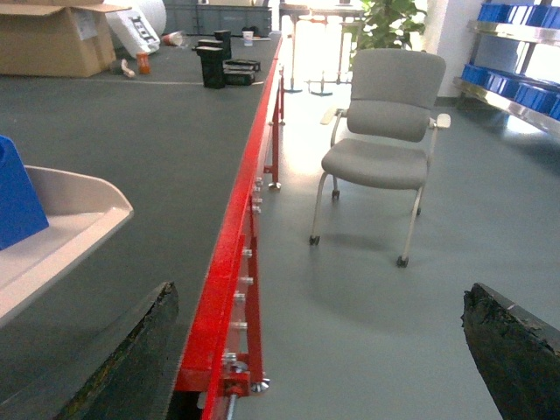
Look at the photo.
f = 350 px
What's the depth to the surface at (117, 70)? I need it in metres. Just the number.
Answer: 1.47
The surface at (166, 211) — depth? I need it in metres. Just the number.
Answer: 0.58
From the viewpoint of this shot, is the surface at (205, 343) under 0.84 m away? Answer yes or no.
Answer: Yes
